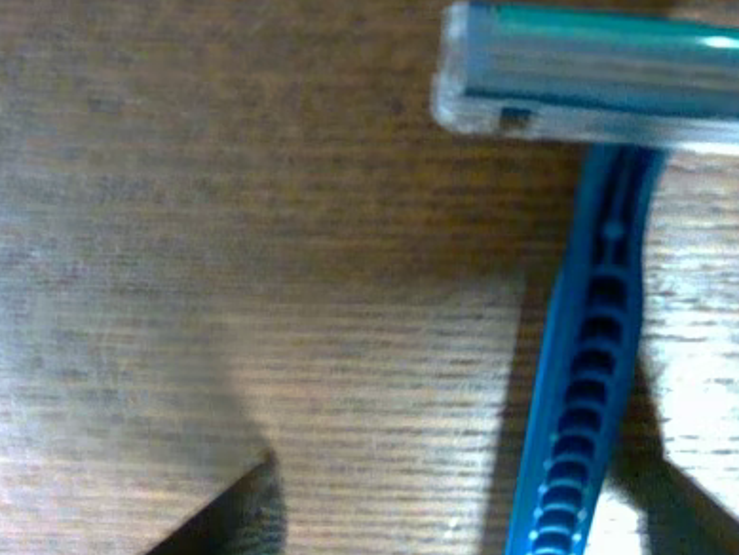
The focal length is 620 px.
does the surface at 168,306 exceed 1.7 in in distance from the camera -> yep
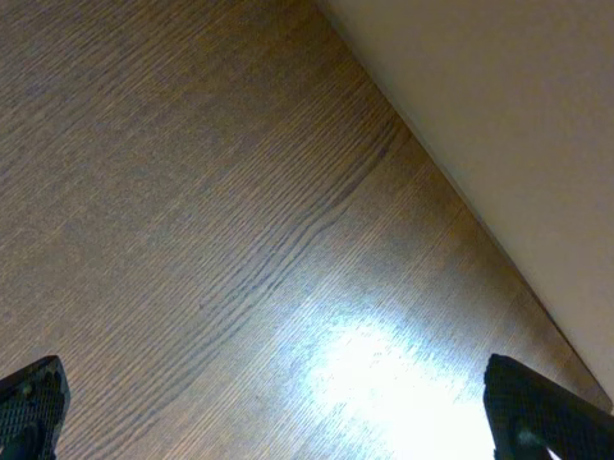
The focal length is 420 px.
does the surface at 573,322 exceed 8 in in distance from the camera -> yep
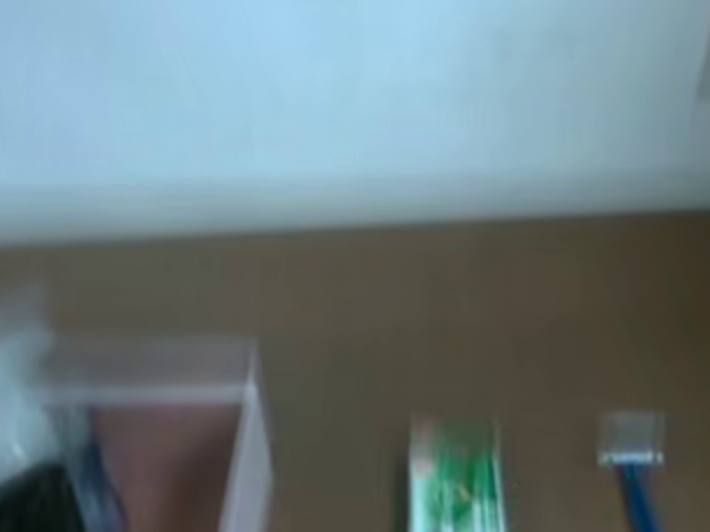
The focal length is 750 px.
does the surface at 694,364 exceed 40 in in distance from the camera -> nope
